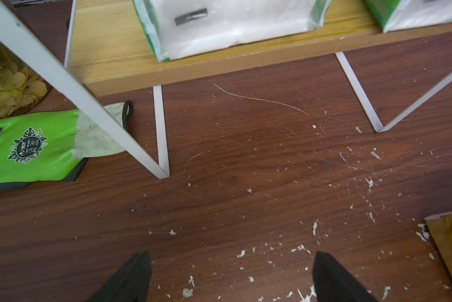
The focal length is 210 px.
how far ahead along the gripper direction is the green glove @ (12, 151)
Options: 71.2 cm | 15.5 cm | 33.2 cm | 152.7 cm
15.5 cm
gripper has to go right for the green glove @ (12, 151)?
Options: No | Yes
No
